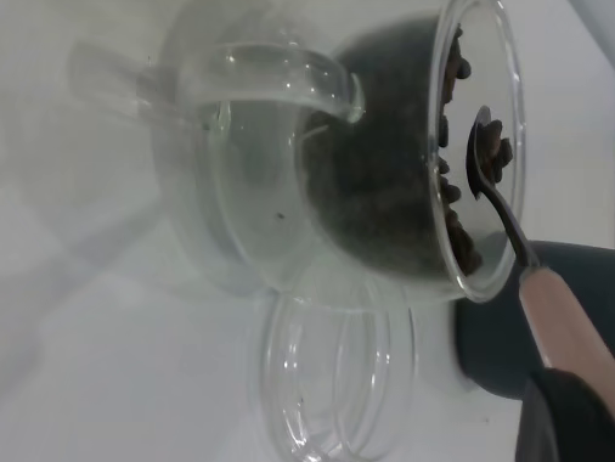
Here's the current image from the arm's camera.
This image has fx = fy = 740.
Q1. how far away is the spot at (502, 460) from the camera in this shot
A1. 19.9 in

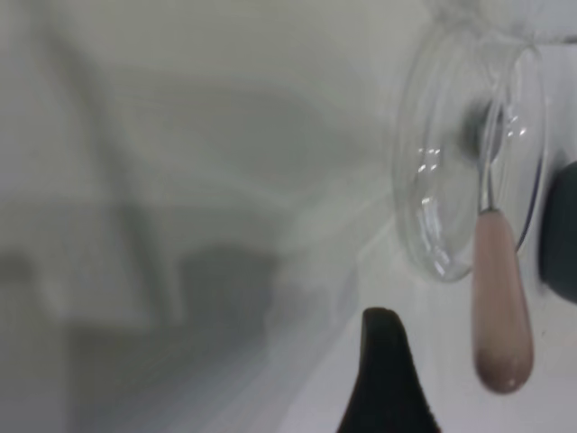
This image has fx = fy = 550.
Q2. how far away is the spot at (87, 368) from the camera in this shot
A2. 3.7 in

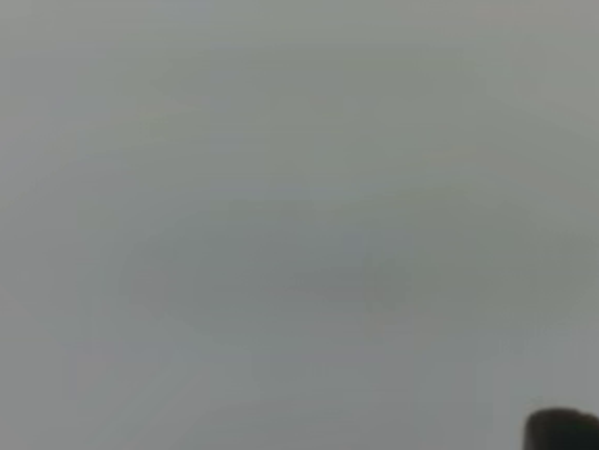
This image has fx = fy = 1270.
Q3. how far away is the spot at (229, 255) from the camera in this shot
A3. 19.7 in

